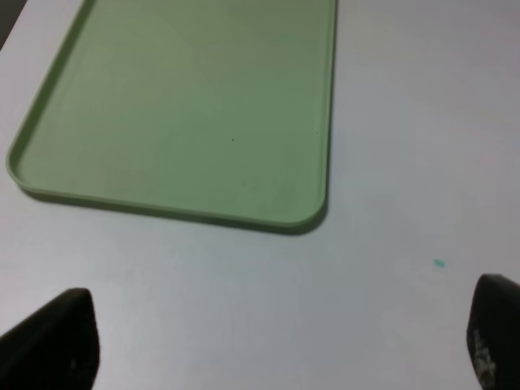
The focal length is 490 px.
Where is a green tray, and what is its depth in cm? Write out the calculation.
Position in the image: (177, 107)
Edges: (35, 99), (329, 115)
Size in pixels = √((329 - 35)² + (115 - 99)²) = 294 px
Real size ≈ 26.5 cm
Distance = focal length · real size / size in pixels = 490 · 26.5 / 294 = 44.2 cm
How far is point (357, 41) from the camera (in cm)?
52.5
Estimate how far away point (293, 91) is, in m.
0.474
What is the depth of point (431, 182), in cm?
43.0
